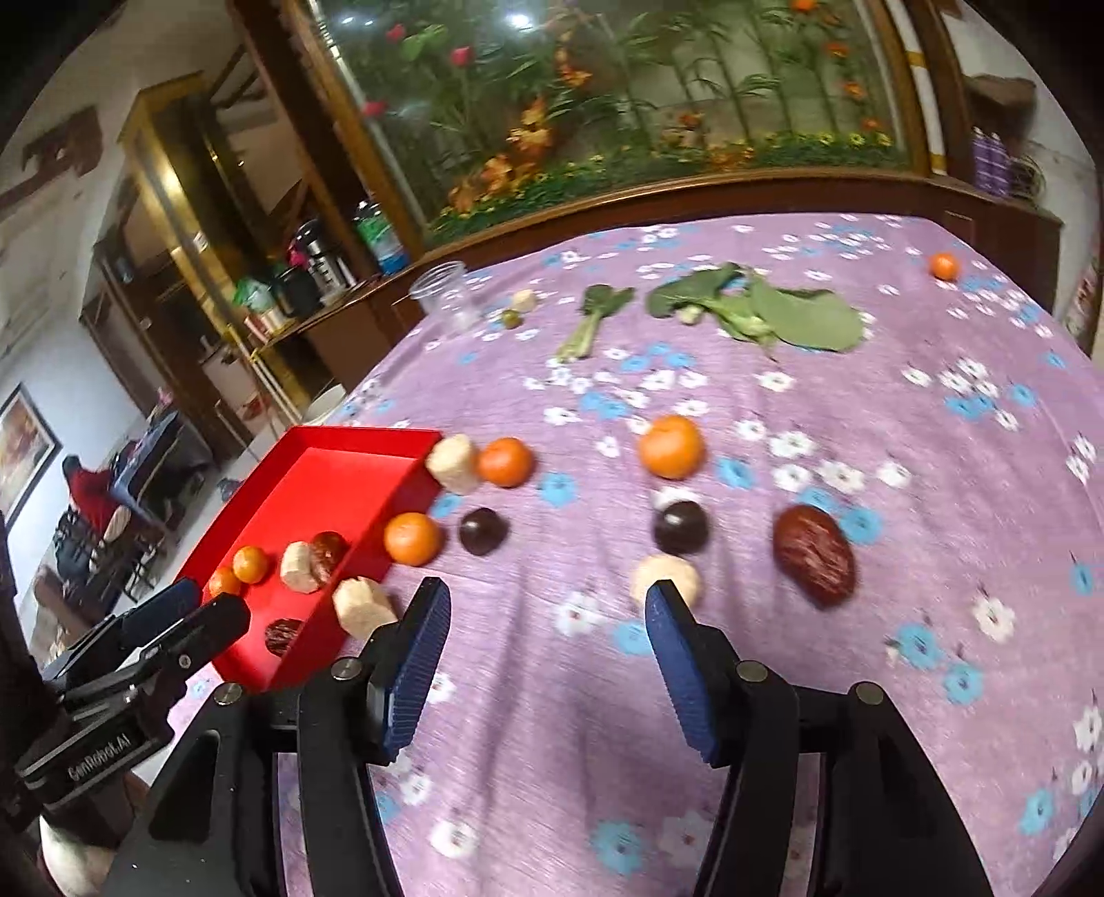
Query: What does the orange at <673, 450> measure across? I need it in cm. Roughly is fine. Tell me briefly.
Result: About 3 centimeters, judging by the image.
